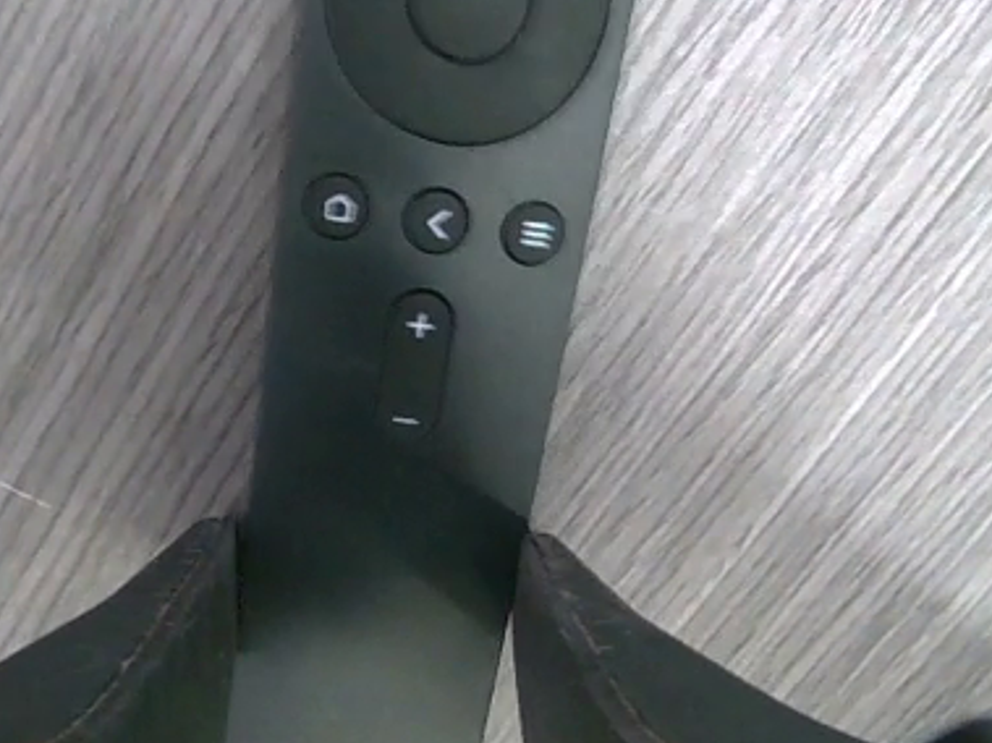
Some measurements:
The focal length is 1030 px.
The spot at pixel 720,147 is 0.0cm above the table.
